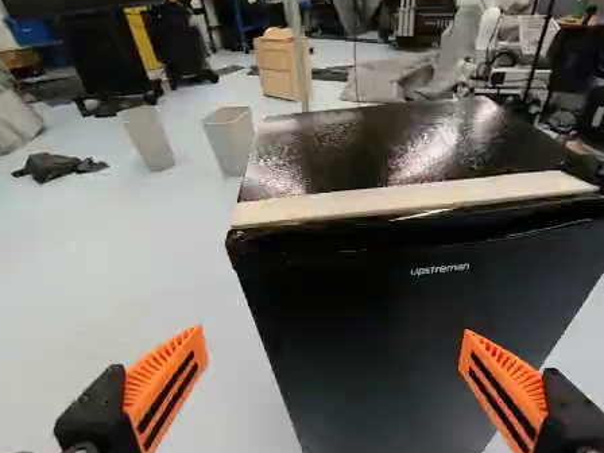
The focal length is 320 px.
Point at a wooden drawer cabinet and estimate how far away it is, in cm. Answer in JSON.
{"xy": [283, 69], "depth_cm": 311.1}
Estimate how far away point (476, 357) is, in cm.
16.6
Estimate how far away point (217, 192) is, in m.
1.99
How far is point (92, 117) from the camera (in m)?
3.54
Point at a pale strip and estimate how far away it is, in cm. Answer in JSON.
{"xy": [417, 197], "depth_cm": 37.7}
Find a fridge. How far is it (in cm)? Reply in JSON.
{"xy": [417, 320], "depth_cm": 43.6}
